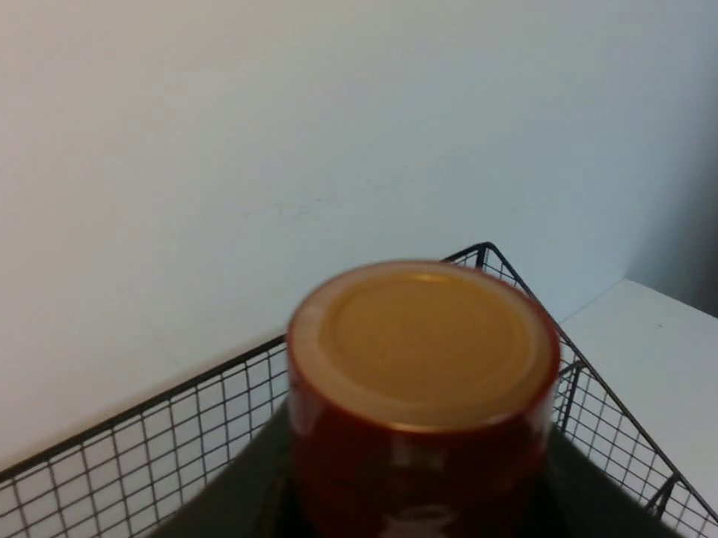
Looking at this photo, what's the depth of the spot at 191,489? In inches, please. Digits only.
3.3
distance from camera to the spot at 54,93? In inches, please. Digits only.
11.8
Give the depth of the spot at 89,511 relative to the camera. In inches, please. Digits only.
16.0
Work out how far the spot at 97,78 is from the camera's viewpoint. In inches, please. Digits only.
12.1
Between the spot at 120,202 and the spot at 654,353, which is at greater depth?
spot at 654,353
camera to the spot at 669,347 distance pls
In inches, please. Digits only.
28.6
